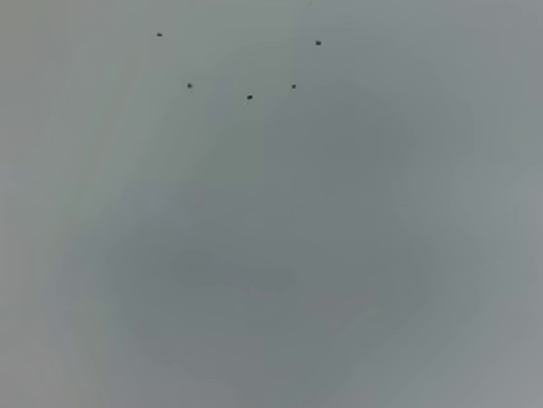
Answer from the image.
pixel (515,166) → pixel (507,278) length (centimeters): 5.9
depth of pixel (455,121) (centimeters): 49.0
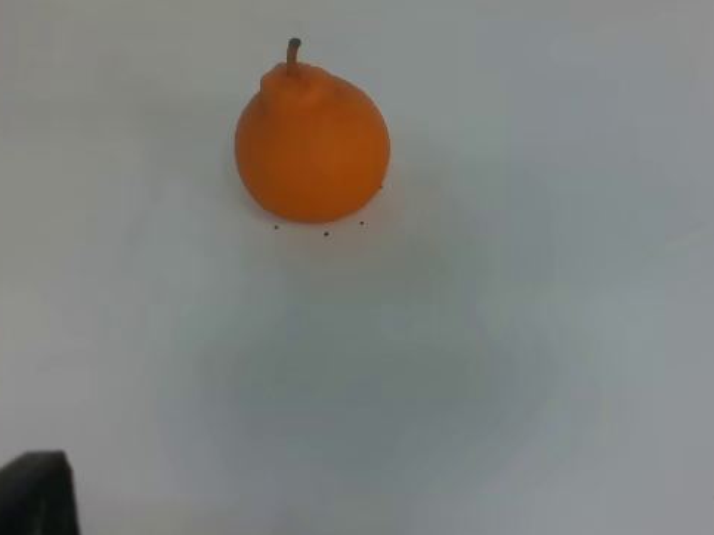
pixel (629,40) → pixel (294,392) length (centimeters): 34.9
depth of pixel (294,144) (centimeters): 46.8
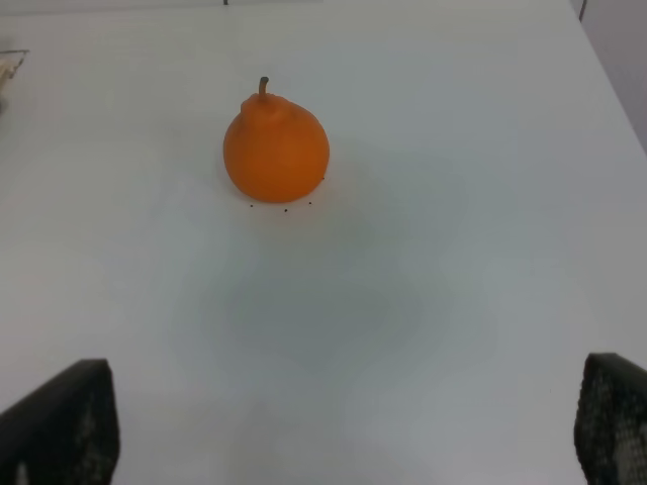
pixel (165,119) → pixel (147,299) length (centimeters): 20.6
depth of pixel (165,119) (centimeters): 57.6
